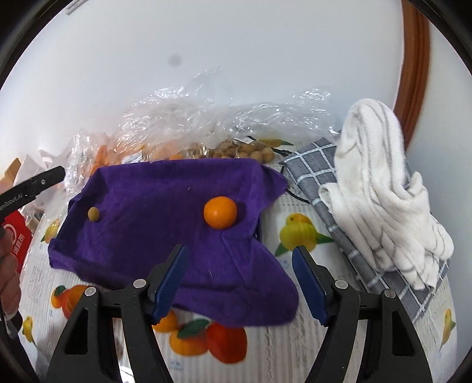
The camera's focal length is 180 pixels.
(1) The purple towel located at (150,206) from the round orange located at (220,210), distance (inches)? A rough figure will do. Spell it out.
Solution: five inches
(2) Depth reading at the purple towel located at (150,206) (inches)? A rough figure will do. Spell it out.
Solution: ten inches
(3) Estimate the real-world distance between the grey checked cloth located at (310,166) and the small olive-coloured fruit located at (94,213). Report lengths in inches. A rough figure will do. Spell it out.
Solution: fourteen inches
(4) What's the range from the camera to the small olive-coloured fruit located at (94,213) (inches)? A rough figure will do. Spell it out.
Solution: nine inches
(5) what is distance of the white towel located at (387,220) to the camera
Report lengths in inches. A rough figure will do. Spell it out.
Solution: six inches
